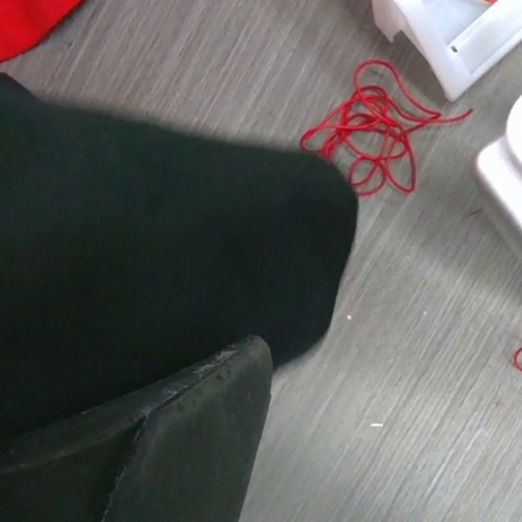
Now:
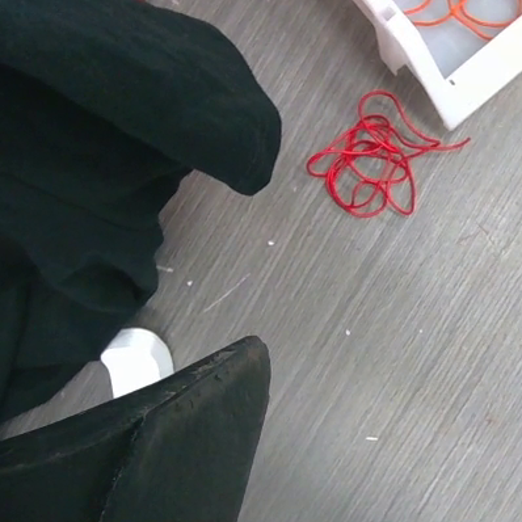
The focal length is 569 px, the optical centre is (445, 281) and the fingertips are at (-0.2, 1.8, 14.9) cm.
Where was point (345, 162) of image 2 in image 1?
[340, 137]
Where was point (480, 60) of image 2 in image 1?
[483, 25]
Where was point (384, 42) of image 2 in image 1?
[380, 6]
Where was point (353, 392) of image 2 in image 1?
[356, 379]
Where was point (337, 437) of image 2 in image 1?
[341, 424]
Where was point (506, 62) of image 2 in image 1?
[511, 26]
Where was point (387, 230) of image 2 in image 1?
[387, 208]
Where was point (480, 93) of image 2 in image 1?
[483, 60]
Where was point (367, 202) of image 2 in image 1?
[366, 179]
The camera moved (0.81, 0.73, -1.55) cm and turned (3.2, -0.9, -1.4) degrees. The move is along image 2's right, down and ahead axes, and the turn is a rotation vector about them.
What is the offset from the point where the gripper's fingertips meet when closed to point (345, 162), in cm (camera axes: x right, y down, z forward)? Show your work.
Match in image 1: (340, 137)
Lens distortion: small
Corrected for the turn = (340, 137) rotated by (-3.2, 0.9, 1.4) degrees = (354, 168)
Disparity in x = 354 − 345 = 9 px, too small to triangulate
Estimated depth ≈ 35.0 cm
Right of the camera = (x − centre x) × depth ÷ focal length = (345 − 445) × 35.0 ÷ 569 = -6.2 cm
Down from the camera = (y − centre y) × depth ÷ focal length = (162 − 281) × 35.0 ÷ 569 = -7.3 cm
From the fingertips = (right, down, depth) − fingertips = (-6.2, -7.3, 35.0) − (-0.2, 1.8, 14.9) = (-6.0, -9.1, 20.1) cm
Between the fingers? no
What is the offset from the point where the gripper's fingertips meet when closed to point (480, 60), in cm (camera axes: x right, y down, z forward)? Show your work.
Match in image 1: (483, 25)
Lens distortion: small
Corrected for the turn = (483, 25) rotated by (-3.2, 0.9, 1.4) degrees = (497, 63)
Disparity in x = 497 − 480 = 17 px
Pixels from centre = 497 − 445 = 52 px
Depth = (focal length × move right − pixels from centre × move ahead) ÷ disparity = (569 × 0.81 − 52 × (-1.55)) ÷ 17 = (460.89 − (-80.6)) ÷ 17 = 541.49 ÷ 17 = 31.9 cm
Right of the camera = (x − centre x) × depth ÷ focal length = (480 − 445) × 31.9 ÷ 569 = 2.0 cm
Down from the camera = (y − centre y) × depth ÷ focal length = (60 − 281) × 31.9 ÷ 569 = -12.4 cm
From the fingertips = (right, down, depth) − fingertips = (2.0, -12.4, 31.9) − (-0.2, 1.8, 14.9) = (2.2, -14.2, 17.0) cm
Between the fingers? no
